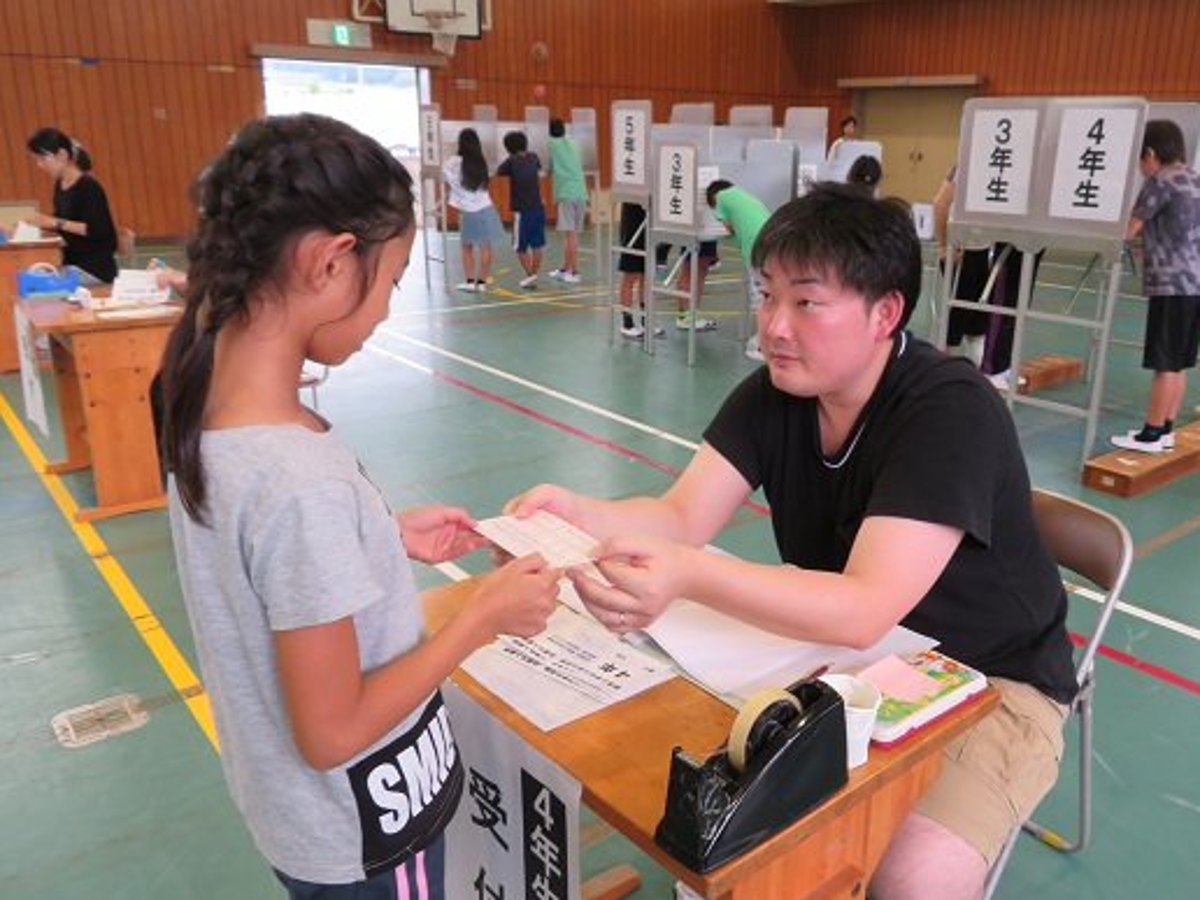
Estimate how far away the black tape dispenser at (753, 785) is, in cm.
100.9
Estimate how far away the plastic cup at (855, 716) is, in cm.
113.7
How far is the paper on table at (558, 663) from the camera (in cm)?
140.0
